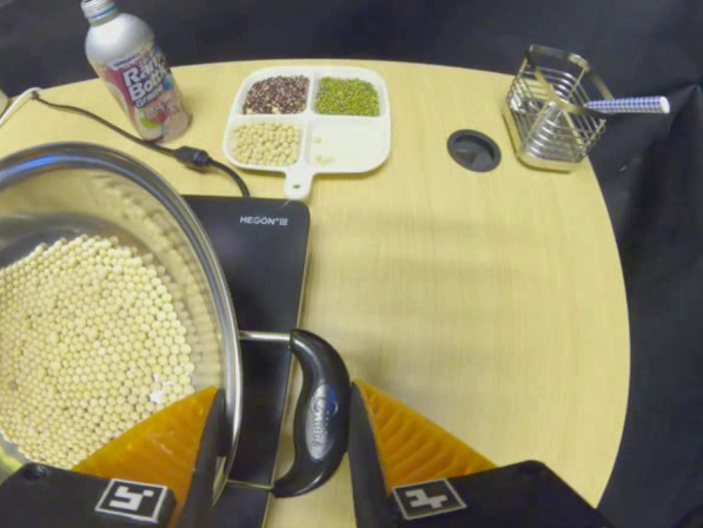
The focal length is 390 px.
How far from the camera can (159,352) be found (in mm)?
183

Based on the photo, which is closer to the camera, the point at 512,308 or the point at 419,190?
the point at 512,308

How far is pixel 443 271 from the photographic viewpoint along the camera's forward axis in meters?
0.290

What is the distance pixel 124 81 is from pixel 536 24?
1.774 ft

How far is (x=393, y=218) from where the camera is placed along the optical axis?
308 millimetres

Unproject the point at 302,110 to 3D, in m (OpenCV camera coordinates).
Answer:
(-0.044, -0.174, 0.349)

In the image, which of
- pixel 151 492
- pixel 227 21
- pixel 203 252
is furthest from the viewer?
pixel 227 21

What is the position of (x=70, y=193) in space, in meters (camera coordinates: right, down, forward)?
(-0.165, -0.046, 0.177)

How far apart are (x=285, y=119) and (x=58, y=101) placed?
0.391 meters

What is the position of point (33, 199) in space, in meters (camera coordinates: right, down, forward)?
(-0.197, -0.044, 0.173)

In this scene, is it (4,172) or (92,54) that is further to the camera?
(92,54)

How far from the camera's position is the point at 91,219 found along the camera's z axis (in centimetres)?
19.1

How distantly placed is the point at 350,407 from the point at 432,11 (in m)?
0.532

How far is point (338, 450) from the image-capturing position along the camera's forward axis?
12.8 cm

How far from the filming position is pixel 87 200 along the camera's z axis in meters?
0.181

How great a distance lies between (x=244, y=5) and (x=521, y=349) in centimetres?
55.3

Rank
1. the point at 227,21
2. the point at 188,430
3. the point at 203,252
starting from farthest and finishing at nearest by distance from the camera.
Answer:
the point at 227,21 > the point at 203,252 > the point at 188,430

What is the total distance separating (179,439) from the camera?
0.097m

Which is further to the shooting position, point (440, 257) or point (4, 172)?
point (440, 257)

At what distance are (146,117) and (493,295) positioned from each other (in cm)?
36.5

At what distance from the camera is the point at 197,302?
0.177 metres

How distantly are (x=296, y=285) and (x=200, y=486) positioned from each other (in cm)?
17.1

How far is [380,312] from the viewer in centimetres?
27.5
